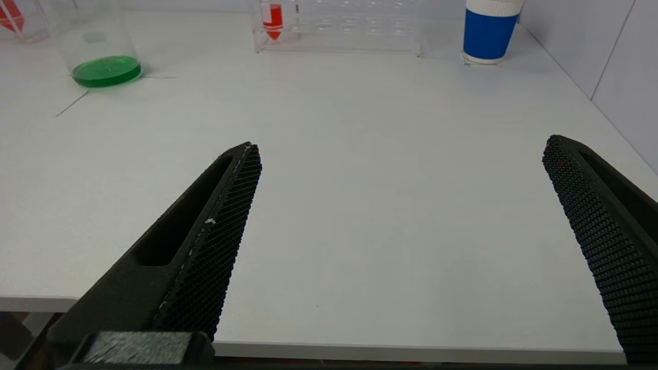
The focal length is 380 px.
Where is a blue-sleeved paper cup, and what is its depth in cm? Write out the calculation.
Position in the image: (492, 11)
Endpoints: (465, 22), (514, 25)
Span in pixels = √((514 − 465)² + (25 − 22)²) = 49 px
True span ≈ 6.3 cm
Depth = focal length × true span / span in pixels = 380 × 6.3 / 49 = 48.9 cm
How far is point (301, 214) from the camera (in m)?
0.295
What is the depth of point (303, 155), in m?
0.354
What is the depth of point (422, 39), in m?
0.588
